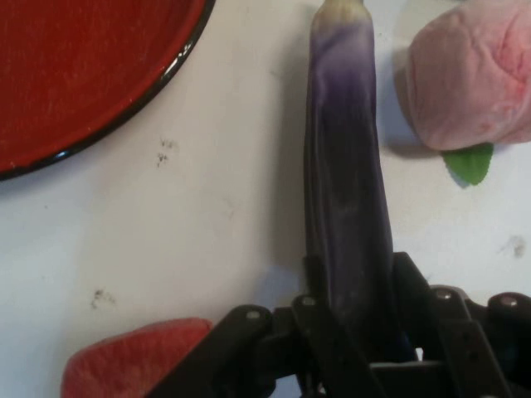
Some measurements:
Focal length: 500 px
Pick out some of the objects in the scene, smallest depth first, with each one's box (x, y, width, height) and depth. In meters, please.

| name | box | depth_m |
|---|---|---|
| red plush toy | [61, 318, 151, 80] | 0.172 |
| pink plush peach | [407, 0, 124, 150] | 0.204 |
| red plate | [0, 0, 215, 180] | 0.246 |

